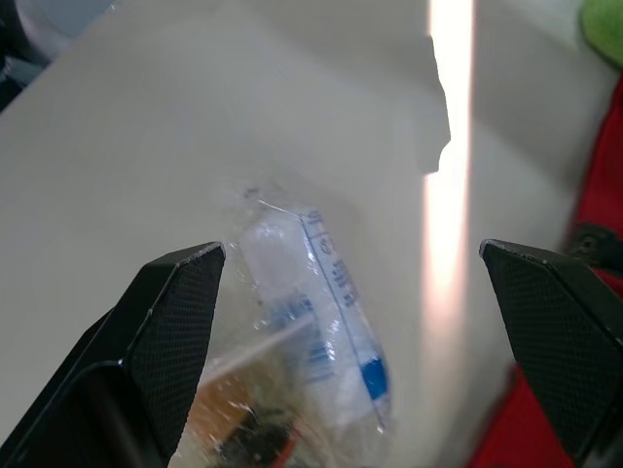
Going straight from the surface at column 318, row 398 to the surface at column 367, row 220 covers 63 mm.
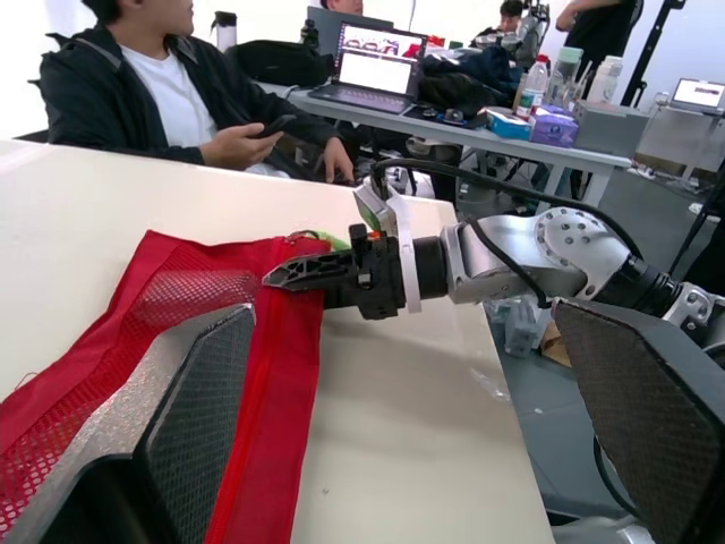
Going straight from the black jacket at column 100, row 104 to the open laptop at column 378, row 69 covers 946 mm.
